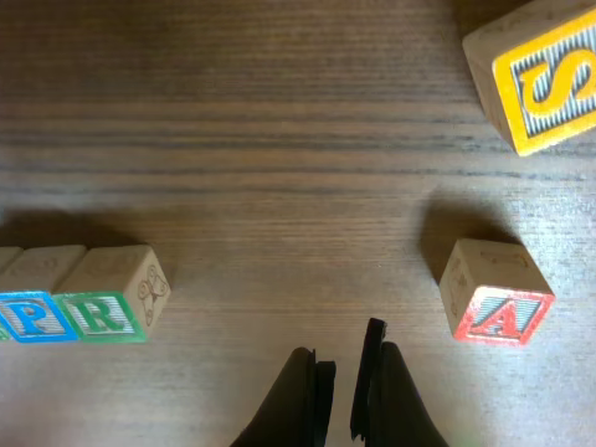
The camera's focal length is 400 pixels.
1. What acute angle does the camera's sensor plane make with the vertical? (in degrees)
55°
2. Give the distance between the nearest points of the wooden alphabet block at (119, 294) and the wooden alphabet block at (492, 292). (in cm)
12.3 centimeters
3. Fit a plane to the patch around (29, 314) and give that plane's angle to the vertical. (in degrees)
90°
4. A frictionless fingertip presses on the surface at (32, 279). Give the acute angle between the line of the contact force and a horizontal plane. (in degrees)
1°
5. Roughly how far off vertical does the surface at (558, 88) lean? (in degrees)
89°
